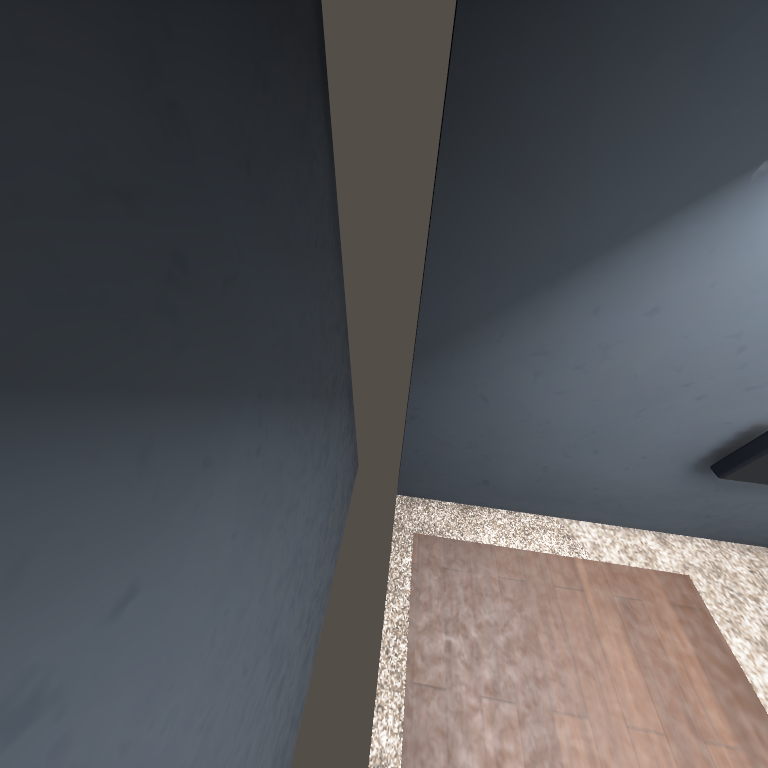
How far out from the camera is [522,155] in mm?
491

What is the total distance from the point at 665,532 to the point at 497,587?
943 millimetres

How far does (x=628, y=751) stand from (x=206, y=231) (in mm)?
1766

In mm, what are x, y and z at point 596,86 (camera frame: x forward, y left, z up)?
(425, -332, 465)

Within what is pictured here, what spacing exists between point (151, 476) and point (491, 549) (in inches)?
56.97

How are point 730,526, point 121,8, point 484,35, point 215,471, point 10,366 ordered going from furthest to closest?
1. point 730,526
2. point 484,35
3. point 215,471
4. point 121,8
5. point 10,366

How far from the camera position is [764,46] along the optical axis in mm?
381

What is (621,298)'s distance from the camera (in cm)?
63.4

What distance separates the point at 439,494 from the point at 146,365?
1.403 meters

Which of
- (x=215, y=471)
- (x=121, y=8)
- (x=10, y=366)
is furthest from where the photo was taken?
(x=215, y=471)

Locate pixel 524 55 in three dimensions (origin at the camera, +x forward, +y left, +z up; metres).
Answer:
(0.414, -0.214, 0.500)

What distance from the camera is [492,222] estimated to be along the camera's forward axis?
0.567 m

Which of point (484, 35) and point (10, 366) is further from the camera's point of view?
point (484, 35)

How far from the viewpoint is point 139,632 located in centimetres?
26.0

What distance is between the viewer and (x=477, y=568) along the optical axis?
1.234m

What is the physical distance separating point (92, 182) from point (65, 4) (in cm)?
9.3

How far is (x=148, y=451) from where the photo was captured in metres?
0.249

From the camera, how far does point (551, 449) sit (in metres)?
1.042

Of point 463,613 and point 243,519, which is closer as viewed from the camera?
point 243,519

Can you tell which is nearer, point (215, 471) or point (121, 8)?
point (121, 8)

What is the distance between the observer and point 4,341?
0.153 metres

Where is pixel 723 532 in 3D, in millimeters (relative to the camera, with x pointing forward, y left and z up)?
(1287, -1606, -703)

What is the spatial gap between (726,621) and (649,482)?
674 mm
